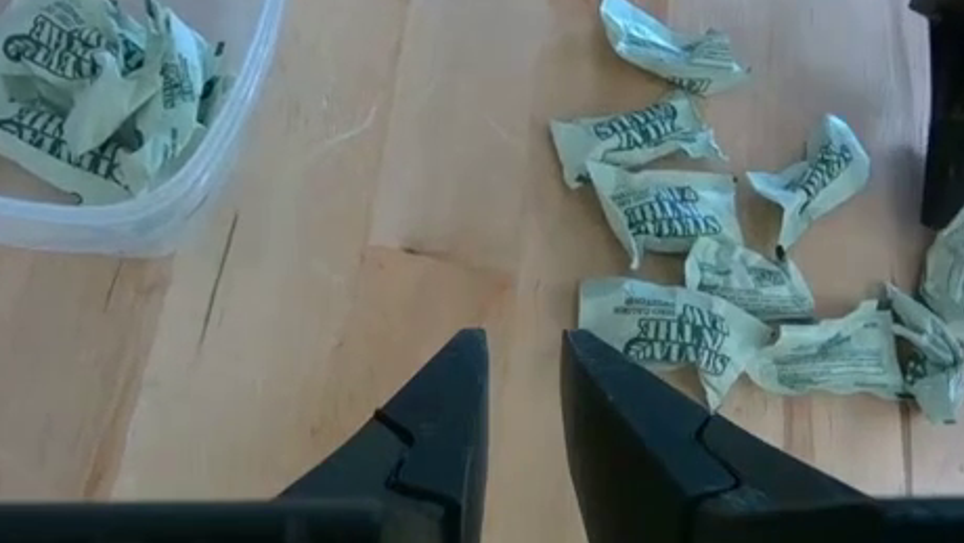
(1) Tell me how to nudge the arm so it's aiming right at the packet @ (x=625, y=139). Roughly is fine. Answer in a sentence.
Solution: Before approaching the packet @ (x=625, y=139), the arm must first move 34mm right and 16mm up.
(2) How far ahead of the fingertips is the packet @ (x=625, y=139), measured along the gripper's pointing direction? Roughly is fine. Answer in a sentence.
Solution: The along-axis distance from the fingertips to the packet @ (x=625, y=139) works out to 106mm.
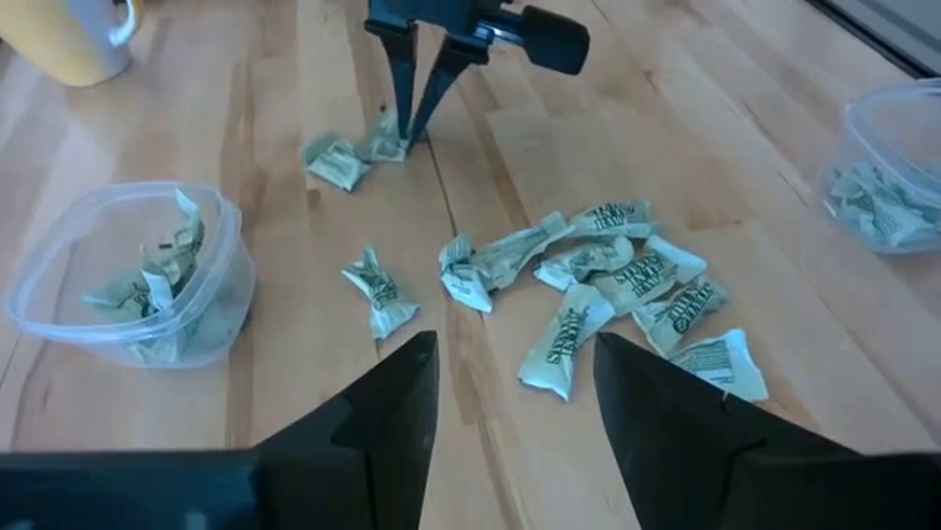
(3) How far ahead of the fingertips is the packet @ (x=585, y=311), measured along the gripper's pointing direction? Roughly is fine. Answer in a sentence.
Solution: The along-axis distance from the fingertips to the packet @ (x=585, y=311) works out to 119mm.
